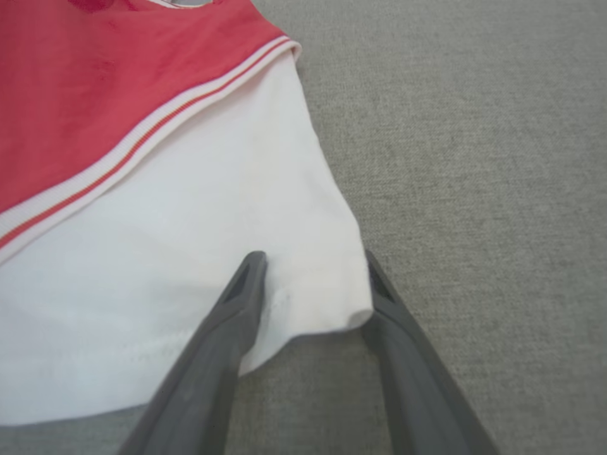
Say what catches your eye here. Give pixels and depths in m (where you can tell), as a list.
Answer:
- white sleeve (200, 215): 0.119 m
- ribbed red-striped band (104, 166)

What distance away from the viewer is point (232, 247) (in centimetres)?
11.0

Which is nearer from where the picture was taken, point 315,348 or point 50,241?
point 315,348

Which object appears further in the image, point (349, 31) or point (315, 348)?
point (349, 31)

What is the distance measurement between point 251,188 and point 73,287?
70mm

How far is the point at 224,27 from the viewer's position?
16.1 centimetres

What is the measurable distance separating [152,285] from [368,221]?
0.076m

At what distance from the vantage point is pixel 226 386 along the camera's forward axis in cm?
6.9

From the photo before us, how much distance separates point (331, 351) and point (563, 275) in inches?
2.92

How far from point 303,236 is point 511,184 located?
0.075 meters

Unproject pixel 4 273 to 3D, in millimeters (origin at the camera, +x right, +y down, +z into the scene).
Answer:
(-106, 16, 111)

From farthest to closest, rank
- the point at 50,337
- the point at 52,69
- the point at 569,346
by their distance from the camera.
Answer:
the point at 52,69 > the point at 50,337 > the point at 569,346

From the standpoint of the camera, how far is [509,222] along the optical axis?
0.097 m

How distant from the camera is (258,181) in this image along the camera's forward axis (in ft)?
0.401

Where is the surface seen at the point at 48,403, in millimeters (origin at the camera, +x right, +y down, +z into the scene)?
(-78, 53, 91)

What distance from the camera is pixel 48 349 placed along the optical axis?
9.7 centimetres

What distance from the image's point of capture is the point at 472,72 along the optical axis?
0.452 feet

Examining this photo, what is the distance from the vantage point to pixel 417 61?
0.147 m
